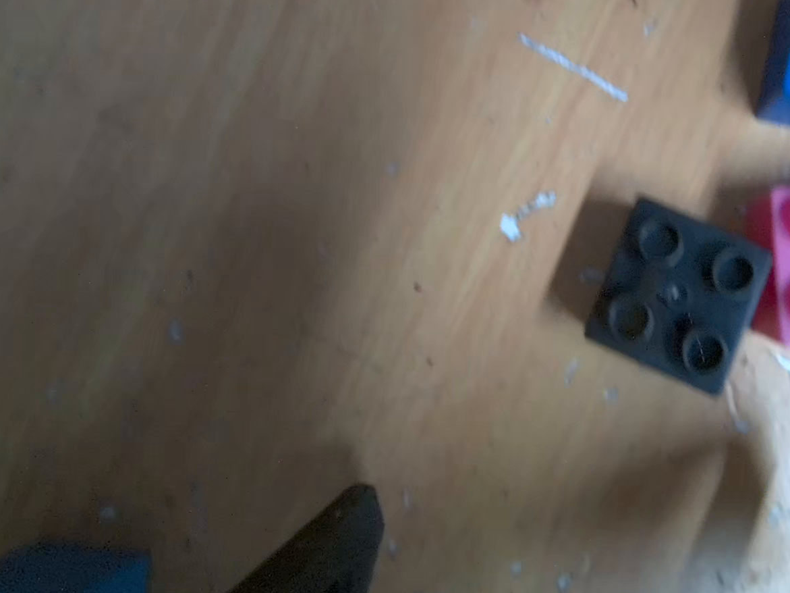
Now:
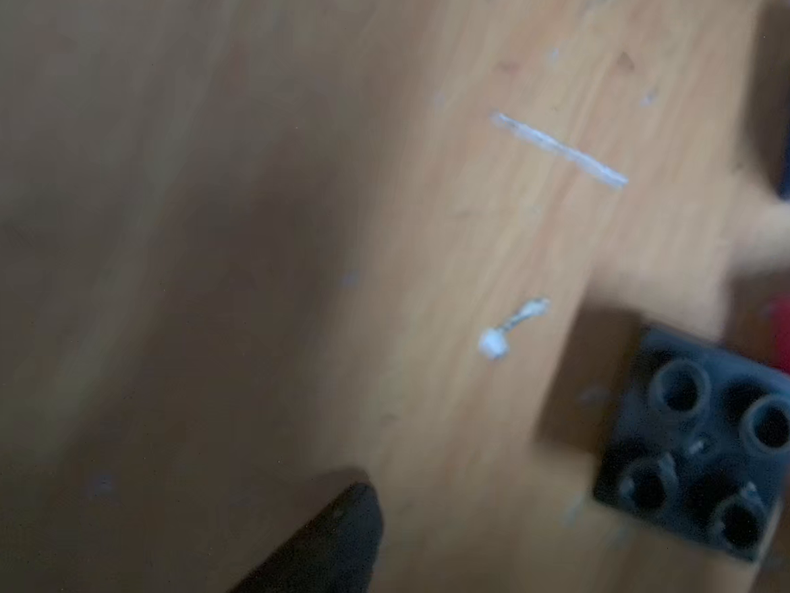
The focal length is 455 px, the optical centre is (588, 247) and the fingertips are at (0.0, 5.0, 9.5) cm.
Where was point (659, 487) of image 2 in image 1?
[641, 316]
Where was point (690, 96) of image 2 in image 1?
[685, 28]
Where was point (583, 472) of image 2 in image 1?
[580, 330]
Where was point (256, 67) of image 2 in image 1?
out of view
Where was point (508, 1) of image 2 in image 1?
out of view
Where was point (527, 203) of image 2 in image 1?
[544, 112]
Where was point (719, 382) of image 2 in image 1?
[694, 241]
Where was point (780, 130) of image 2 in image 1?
[760, 59]
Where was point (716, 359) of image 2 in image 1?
[695, 227]
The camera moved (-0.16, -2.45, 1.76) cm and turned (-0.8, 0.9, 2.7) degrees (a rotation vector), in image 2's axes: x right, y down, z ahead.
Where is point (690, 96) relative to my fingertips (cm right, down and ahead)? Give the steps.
In image 1: (685, 28)
Lens distortion: small
Without the rotation = (685, 28) rotated by (0.8, -0.9, -2.7) degrees = (668, 17)
Shift in y = 17 − 96 = -79 px
Pixels from centre = 17 − 247 = -230 px
Depth = (focal length × move down − pixels from centre × move ahead) ÷ shift = (455 × (-2.45) − (-230) × 1.76) ÷ (-79) = (-1114.75 − (-404.8)) ÷ (-79) = -709.95 ÷ (-79) = 9.0 cm
Right of the camera ≈ 2.0 cm
Down from the camera ≈ -2.8 cm
Offset = (right, down, depth) − fingertips = (2.0, -2.8, 9.0) − (0.0, 5.0, 9.5) = (2.0, -7.8, -0.5) cm
Would closing now pinch that exact spot? no
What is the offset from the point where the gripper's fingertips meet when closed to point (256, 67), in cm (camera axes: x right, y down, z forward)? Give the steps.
In image 1: out of view, so can't triangulate
Depth by eye ≈ 9.9 cm
Right of the camera ≈ -7.3 cm
Down from the camera ≈ -3.7 cm
Offset = (right, down, depth) − fingertips = (-7.3, -3.7, 9.9) − (0.0, 5.0, 9.5) = (-7.3, -8.7, 0.4) cm
Would closing now pinch that exact spot? no
